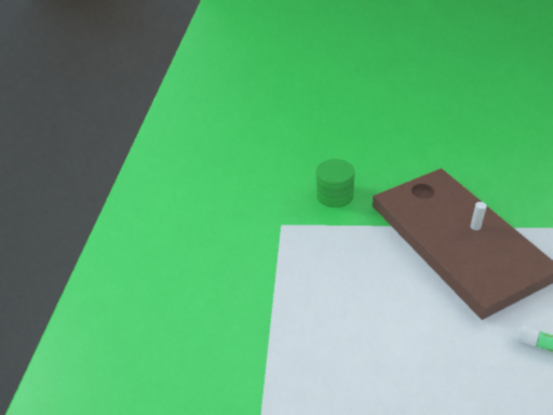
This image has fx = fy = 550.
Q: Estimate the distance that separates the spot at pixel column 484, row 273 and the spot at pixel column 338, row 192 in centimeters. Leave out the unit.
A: 12.0
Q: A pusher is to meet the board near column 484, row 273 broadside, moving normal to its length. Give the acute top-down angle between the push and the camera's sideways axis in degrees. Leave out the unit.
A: 23
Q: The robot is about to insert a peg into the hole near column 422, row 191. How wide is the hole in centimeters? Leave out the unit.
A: 1.8
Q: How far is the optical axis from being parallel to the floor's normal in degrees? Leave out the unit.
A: 47
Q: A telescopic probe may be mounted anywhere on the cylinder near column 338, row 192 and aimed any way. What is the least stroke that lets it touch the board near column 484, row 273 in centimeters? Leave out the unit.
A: 1.7
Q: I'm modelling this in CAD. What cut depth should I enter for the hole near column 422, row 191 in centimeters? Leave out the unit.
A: 0.5
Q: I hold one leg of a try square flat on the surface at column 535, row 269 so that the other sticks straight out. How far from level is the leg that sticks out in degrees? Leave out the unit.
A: 90
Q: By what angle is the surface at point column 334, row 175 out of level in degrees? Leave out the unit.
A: 0
